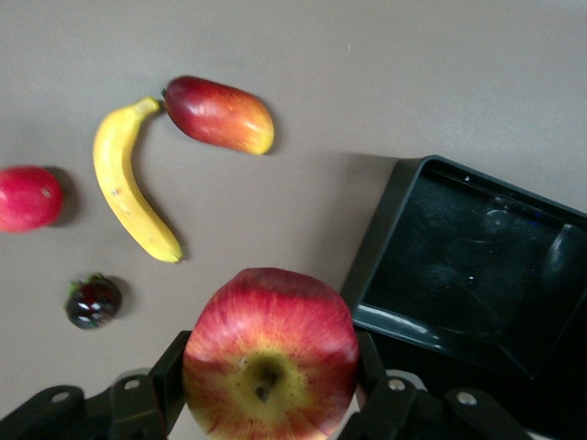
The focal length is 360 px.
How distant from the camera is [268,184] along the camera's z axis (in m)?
0.43

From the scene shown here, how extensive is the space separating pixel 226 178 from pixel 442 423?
0.37m

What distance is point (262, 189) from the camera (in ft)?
1.41

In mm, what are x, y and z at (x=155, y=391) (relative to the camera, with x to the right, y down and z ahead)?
(-44, 52, 110)

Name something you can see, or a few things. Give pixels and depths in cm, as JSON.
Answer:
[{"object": "small dark fruit", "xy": [92, 301], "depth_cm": 41.8}, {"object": "apple", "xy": [271, 353], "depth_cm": 11.6}, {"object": "pinkish-red round fruit", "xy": [27, 197], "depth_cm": 37.2}]

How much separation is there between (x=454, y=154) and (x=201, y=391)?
396 mm

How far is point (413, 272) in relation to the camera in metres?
0.45

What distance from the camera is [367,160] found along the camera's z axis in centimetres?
42.0

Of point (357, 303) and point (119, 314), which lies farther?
point (119, 314)

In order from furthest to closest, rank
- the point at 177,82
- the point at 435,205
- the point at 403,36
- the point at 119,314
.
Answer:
the point at 119,314, the point at 435,205, the point at 403,36, the point at 177,82

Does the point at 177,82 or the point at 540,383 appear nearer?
the point at 177,82

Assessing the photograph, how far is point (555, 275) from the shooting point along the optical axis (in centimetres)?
45.3

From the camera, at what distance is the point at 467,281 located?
0.46 metres

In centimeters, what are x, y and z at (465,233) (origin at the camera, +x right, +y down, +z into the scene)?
(21.0, 1.2, 43.9)

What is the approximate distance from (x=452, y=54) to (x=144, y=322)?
50.0cm

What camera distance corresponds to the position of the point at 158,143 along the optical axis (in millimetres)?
416

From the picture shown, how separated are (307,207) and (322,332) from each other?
0.32 meters

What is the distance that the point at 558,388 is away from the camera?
0.45 meters
